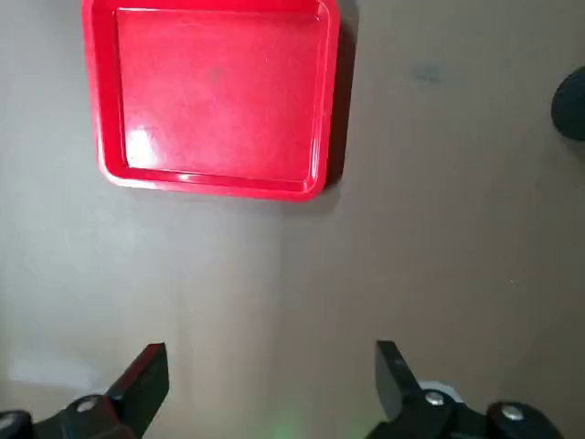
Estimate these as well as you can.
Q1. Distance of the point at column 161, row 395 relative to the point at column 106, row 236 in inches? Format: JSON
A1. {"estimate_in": 20.2}

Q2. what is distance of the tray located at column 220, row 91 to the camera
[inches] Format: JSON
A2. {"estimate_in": 19.2}

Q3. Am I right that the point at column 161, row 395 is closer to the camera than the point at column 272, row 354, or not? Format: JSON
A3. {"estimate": true}

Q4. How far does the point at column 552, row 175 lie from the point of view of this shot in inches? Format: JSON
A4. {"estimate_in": 18.4}

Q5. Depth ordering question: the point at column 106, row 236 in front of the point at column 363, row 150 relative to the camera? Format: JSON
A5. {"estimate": false}

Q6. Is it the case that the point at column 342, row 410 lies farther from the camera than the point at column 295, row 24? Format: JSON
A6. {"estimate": true}

